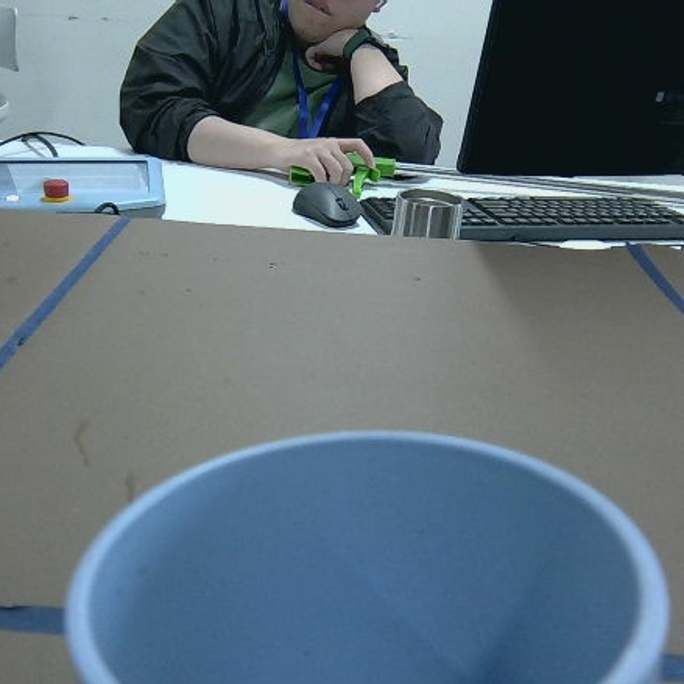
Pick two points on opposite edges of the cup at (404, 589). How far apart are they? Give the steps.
Real size ≈ 8.9 cm
Edge pixels: (70, 589), (666, 589)
Apparent size = 666 - 70 = 596 px
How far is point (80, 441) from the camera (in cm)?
30.9
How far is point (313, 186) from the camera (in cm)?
95.3
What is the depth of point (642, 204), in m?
1.027
